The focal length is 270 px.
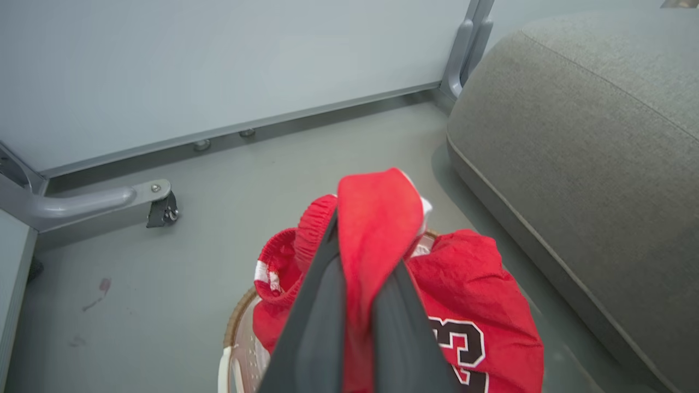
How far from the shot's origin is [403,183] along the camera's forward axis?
8.8 cm

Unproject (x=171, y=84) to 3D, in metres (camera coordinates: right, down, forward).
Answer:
(-0.321, -0.182, 0.466)

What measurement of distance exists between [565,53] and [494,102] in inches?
4.13

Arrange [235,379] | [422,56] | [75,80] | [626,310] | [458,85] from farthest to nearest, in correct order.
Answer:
[458,85] > [422,56] > [75,80] > [626,310] > [235,379]

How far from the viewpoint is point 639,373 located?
1.131 ft

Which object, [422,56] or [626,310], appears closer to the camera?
[626,310]

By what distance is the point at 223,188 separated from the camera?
56.7cm

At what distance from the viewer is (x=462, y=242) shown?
30.1 cm

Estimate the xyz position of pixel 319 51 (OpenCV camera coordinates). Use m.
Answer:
(-0.065, -0.277, 0.546)

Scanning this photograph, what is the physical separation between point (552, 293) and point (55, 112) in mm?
904

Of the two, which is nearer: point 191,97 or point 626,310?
point 626,310

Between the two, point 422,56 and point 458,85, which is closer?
point 422,56

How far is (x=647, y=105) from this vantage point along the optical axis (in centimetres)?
28.1

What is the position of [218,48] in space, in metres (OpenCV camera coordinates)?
(-0.232, -0.242, 0.459)

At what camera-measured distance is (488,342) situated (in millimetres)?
273

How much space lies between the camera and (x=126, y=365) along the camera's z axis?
36.3 cm

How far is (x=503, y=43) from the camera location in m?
0.417

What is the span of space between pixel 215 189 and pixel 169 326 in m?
0.268

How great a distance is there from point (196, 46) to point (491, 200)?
57.9 cm

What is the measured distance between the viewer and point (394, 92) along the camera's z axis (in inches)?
28.34

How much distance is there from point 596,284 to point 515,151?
20.9cm

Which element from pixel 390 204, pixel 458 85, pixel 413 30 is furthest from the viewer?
pixel 458 85

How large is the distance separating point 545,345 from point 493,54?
47.6 centimetres
